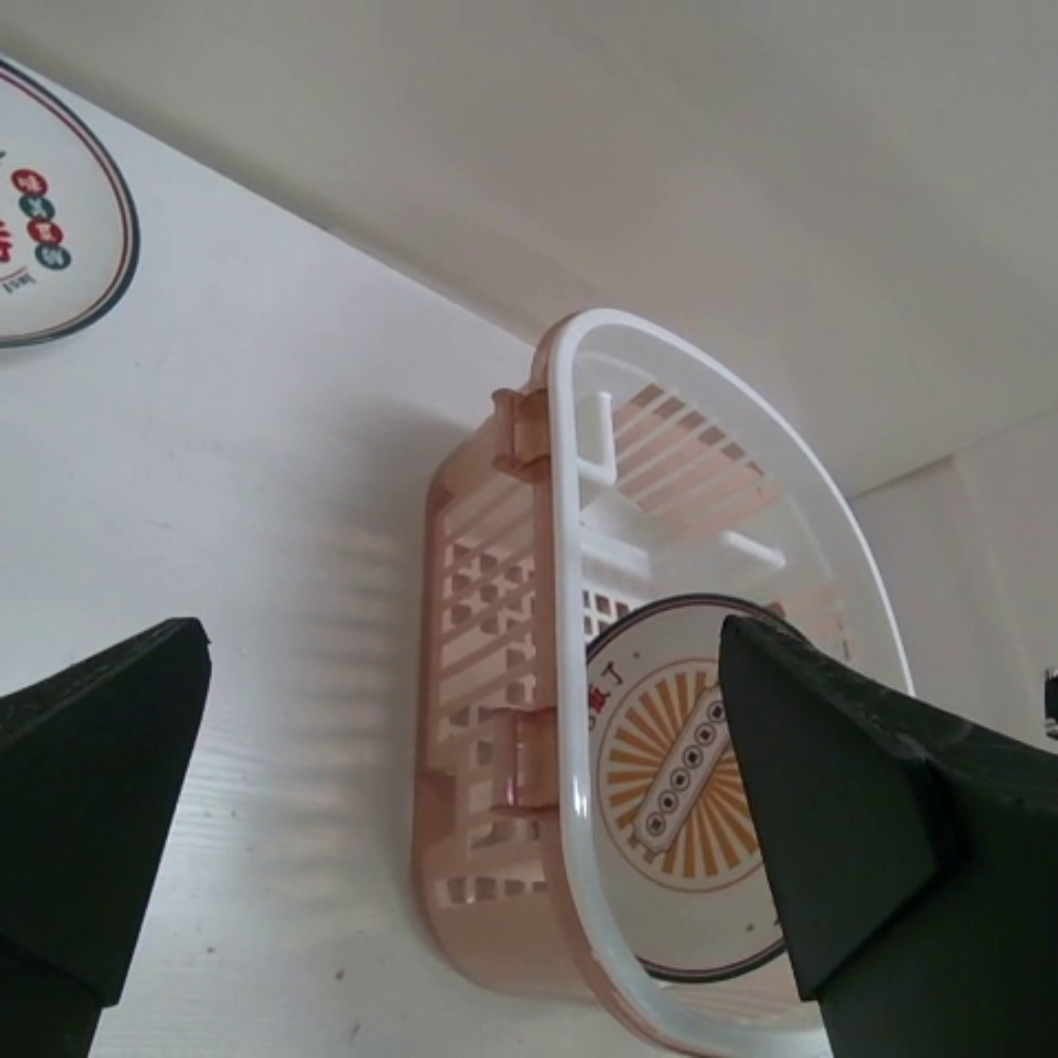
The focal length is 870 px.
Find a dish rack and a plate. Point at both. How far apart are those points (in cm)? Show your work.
Dish rack: pixel (556, 501), depth ≈ 42.5 cm
Plate: pixel (673, 827), depth ≈ 44.2 cm
Difference in the image plane ≈ 17.8 cm
Depth difference = 44.2 - 42.5 = 1.7 cm
Distance = √(difference in the image plane² + depth difference²) = √(17.8² + 1.7²) = 17.9 cm
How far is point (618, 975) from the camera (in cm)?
34.0
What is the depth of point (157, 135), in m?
0.566
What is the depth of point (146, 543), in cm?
45.4
